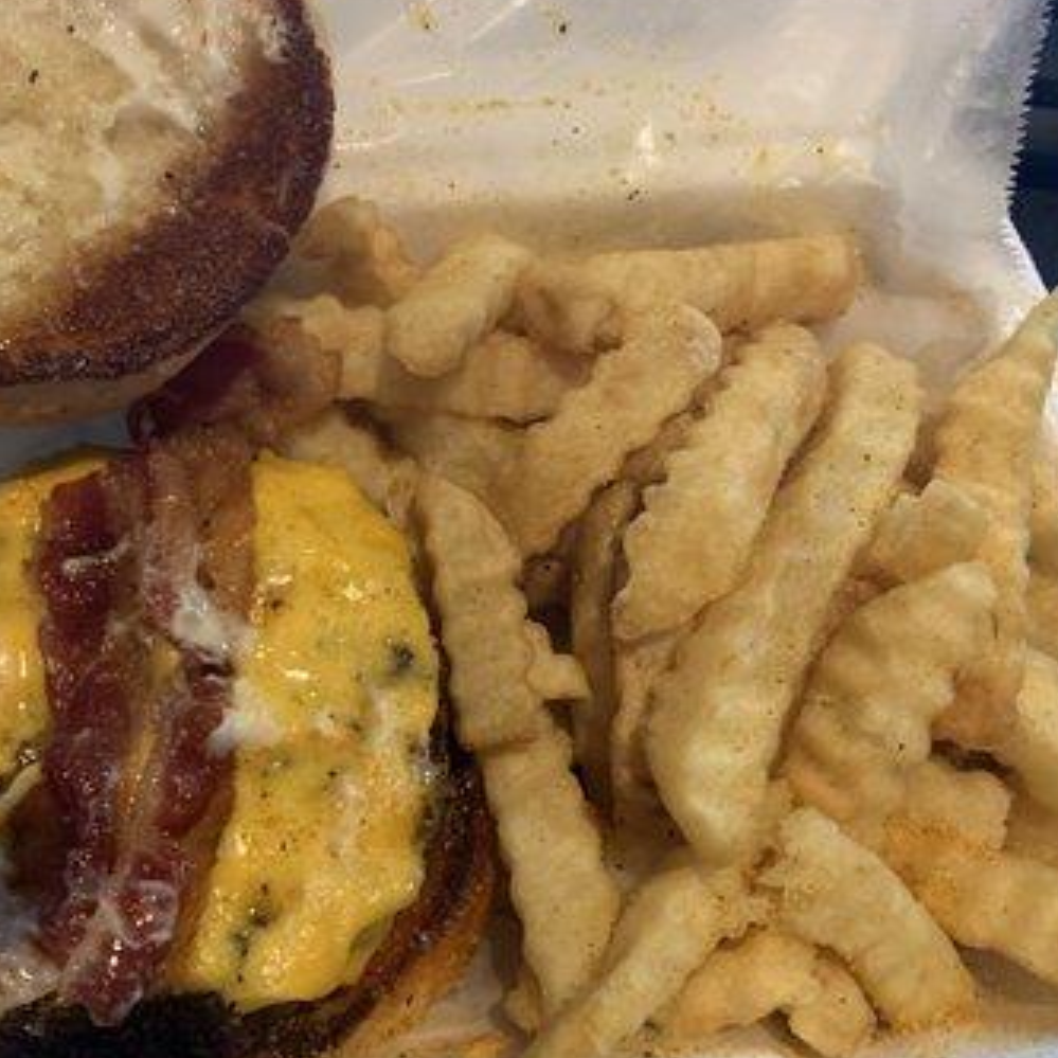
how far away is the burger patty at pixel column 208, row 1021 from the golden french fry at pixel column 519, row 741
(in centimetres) ~6.2cm
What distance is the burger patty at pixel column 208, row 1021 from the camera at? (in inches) ~13.5in
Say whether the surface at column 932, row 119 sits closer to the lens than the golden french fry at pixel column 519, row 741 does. Nope
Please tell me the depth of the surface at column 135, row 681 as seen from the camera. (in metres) ~0.349m
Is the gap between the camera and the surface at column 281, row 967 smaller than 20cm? Nope
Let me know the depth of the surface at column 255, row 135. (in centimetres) ~36.4cm
